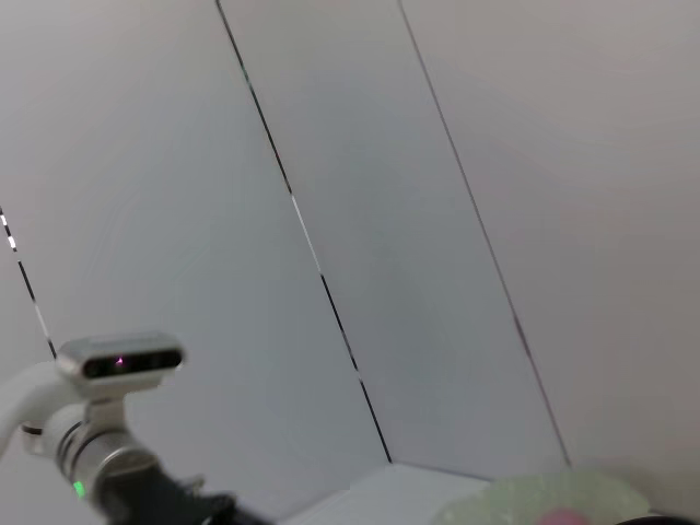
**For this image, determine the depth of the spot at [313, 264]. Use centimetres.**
The camera is 105.8 cm from the spot at [313, 264].

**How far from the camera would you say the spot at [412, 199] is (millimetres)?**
Approximately 812 mm.

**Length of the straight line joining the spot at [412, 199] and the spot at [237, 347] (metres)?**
The distance is about 0.366 m.

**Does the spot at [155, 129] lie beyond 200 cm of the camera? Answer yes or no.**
no

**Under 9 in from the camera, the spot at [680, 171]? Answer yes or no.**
no

